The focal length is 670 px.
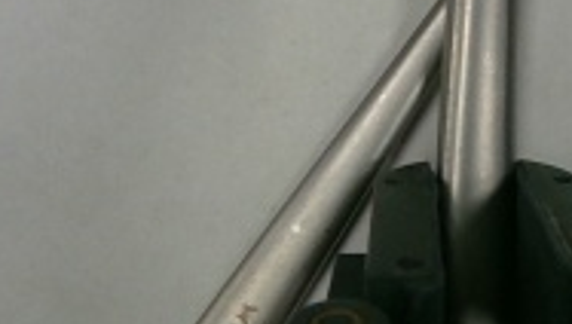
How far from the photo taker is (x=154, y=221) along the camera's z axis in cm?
12.0

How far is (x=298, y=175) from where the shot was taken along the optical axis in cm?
11.6

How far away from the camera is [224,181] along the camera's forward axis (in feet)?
0.387

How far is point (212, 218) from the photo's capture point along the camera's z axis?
0.118 m

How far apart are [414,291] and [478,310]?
21mm

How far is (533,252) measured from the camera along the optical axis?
79 mm

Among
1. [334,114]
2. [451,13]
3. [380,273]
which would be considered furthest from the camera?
[334,114]

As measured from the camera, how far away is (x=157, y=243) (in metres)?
0.119

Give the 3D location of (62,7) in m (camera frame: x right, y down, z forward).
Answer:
(-0.038, -0.027, 0.126)

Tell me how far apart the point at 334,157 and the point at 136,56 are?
0.127 ft

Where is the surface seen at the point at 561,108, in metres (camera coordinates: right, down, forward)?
(0.048, -0.009, 0.109)

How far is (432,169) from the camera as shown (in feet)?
0.338

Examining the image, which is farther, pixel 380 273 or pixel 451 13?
pixel 451 13

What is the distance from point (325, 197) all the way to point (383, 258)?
0.039 m

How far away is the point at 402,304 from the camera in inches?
2.78

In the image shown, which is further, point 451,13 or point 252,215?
point 252,215

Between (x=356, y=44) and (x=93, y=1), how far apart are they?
47mm
